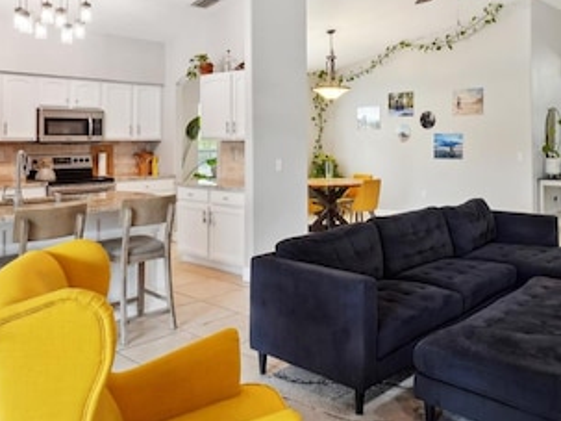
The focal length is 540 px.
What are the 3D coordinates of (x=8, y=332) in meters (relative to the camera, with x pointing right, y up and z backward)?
(-0.59, -0.26, -1.28)

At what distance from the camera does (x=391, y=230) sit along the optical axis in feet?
12.3

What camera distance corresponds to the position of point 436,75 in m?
8.68

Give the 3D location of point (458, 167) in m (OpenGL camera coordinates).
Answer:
(2.94, 0.71, -8.50)

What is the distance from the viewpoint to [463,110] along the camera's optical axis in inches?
328

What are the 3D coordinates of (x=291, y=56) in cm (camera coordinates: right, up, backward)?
(13, 157, -535)

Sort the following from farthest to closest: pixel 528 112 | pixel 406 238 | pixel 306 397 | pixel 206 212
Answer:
pixel 528 112, pixel 206 212, pixel 406 238, pixel 306 397

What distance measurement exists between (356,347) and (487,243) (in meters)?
2.37

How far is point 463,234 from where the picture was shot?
166 inches

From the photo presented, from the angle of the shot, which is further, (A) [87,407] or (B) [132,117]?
(B) [132,117]

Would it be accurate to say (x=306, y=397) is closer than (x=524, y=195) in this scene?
Yes

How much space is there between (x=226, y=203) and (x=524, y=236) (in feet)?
9.44

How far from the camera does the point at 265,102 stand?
5.19 m

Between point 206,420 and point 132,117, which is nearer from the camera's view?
point 206,420

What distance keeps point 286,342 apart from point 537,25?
6.68m

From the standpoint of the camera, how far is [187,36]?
734cm

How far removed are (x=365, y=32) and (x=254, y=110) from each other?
3.85m

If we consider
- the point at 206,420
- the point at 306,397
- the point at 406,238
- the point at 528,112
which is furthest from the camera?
the point at 528,112

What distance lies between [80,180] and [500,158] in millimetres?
5982

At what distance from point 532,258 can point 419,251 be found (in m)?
0.89

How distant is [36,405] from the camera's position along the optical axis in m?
1.31

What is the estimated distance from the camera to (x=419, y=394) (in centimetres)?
245

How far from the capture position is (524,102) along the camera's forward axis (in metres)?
7.49
